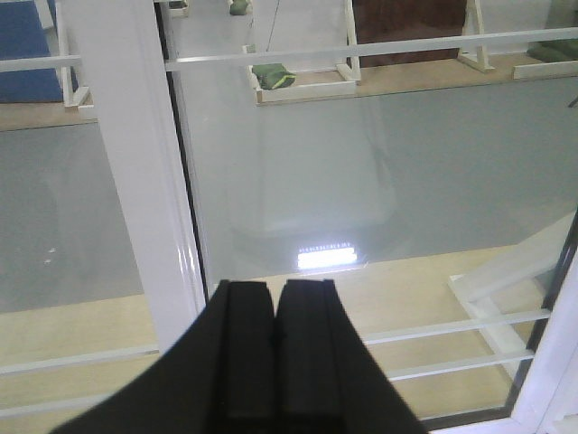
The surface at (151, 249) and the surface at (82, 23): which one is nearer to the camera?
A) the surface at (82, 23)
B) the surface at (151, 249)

A

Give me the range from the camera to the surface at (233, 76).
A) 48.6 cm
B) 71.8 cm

A

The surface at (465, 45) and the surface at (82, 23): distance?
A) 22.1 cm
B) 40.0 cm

B

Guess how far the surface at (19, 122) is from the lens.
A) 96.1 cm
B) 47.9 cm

B

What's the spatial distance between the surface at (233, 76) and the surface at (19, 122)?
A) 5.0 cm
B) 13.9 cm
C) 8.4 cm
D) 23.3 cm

D

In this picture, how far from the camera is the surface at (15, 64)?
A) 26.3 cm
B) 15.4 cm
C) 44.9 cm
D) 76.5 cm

C

